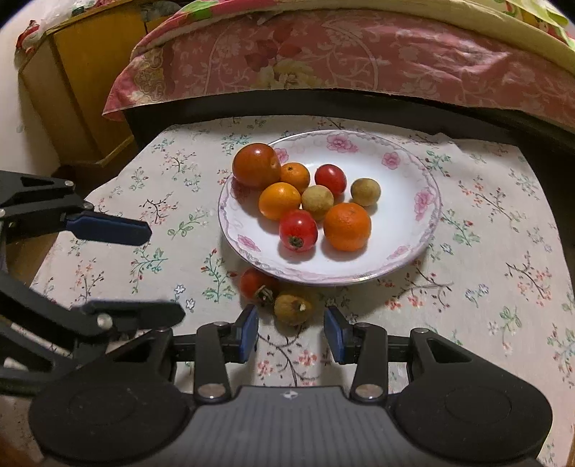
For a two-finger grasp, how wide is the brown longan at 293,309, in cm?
2.5 cm.
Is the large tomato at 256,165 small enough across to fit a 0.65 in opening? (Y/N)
N.
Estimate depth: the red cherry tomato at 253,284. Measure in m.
0.177 m.
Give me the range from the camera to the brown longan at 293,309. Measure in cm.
16.5 cm.
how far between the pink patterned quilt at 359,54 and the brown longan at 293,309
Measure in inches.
11.7 in.
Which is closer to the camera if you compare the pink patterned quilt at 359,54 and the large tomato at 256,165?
The large tomato.
